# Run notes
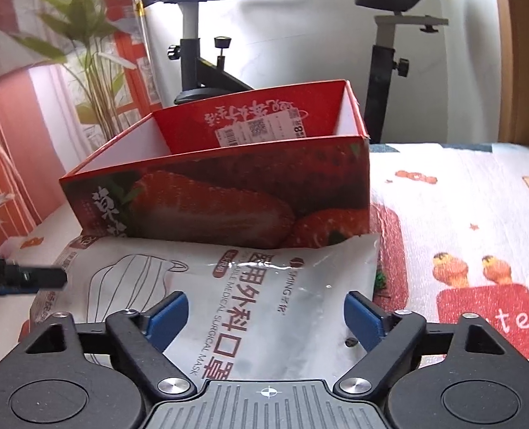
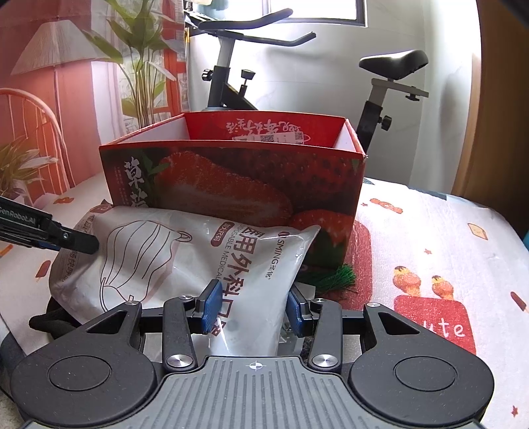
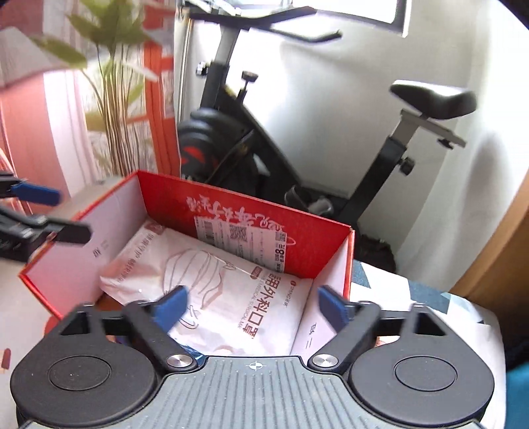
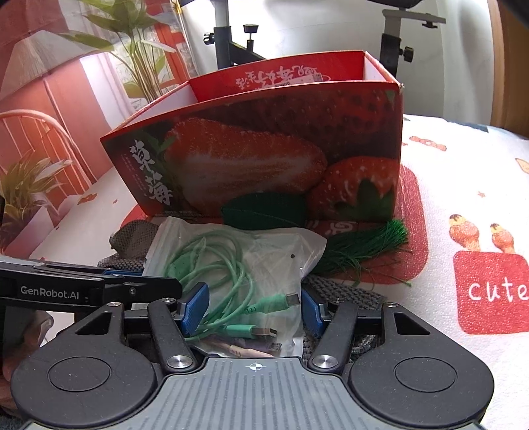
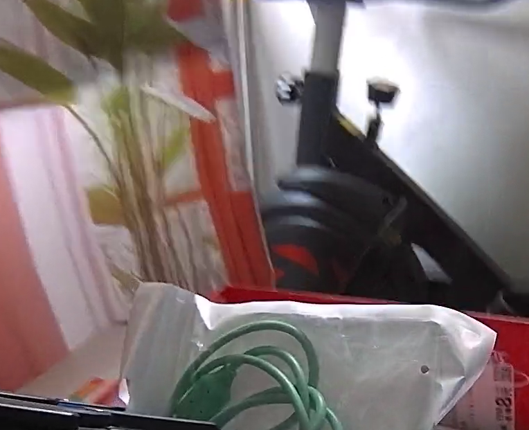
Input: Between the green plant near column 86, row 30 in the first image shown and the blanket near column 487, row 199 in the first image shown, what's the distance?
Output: 33.6 inches
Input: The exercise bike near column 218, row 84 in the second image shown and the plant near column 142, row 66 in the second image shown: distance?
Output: The distance is about 13.8 inches.
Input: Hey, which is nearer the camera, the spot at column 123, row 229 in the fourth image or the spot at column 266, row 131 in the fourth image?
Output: the spot at column 266, row 131 in the fourth image
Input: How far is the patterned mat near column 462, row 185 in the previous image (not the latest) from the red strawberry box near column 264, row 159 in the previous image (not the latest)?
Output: They're about 9.1 inches apart.
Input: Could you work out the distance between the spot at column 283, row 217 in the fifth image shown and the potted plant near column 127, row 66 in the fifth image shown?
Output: Roughly 17.5 inches.
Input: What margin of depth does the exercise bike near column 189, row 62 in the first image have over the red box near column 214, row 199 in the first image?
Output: Around 24.6 inches, I think.
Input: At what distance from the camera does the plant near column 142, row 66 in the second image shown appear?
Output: Roughly 21.7 inches from the viewpoint.
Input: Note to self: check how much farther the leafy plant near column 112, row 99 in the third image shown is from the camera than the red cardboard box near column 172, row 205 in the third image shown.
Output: It's 5.1 inches farther away.
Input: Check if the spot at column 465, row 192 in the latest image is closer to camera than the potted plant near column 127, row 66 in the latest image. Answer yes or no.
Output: No
